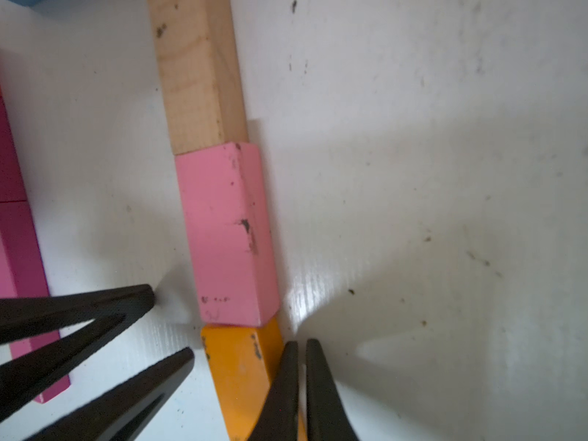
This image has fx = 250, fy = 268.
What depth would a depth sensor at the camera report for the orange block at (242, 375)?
approx. 9.0 centimeters
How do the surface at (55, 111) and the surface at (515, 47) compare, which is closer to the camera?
the surface at (515, 47)
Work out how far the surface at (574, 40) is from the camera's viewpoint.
approx. 6.0 centimeters
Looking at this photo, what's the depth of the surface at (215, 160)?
approx. 8.5 centimeters
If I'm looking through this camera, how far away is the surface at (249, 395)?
approx. 9.0 centimeters
